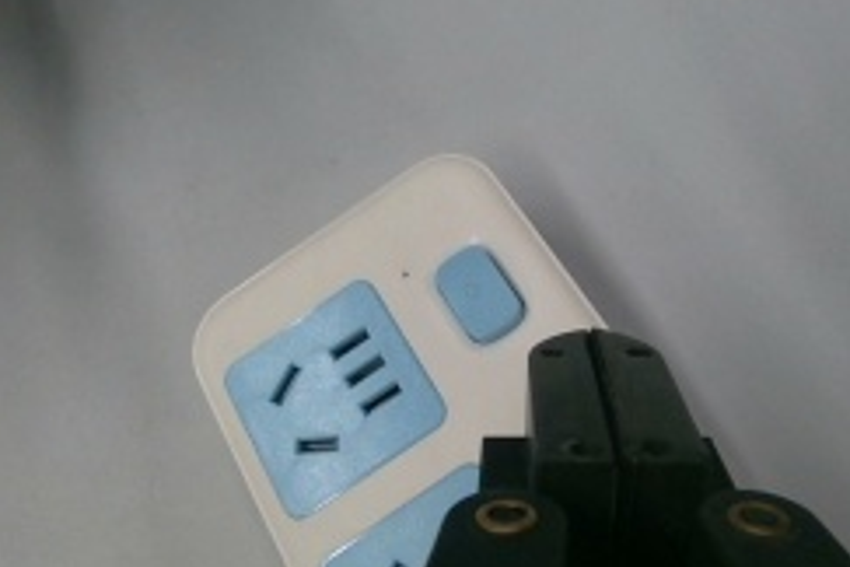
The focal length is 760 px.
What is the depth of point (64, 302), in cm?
19.7
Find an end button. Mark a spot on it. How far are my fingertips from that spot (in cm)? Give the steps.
Where the fingertips would meet: pixel (569, 380), depth ≈ 11.2 cm
End button: pixel (480, 299), depth ≈ 13.8 cm
Ahead = object depth - fingertip depth = 13.8 - 11.2 = 2.6 cm
Right of the fingertips ≈ -1.4 cm
Down from the fingertips ≈ -1.3 cm
Total distance = sqrt(ahead^2 + right^2 + down^2) = sqrt(2.6^2 + (-1.4)^2 + (-1.3)^2) = 3.2 cm
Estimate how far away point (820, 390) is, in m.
0.15
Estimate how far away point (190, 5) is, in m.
0.22
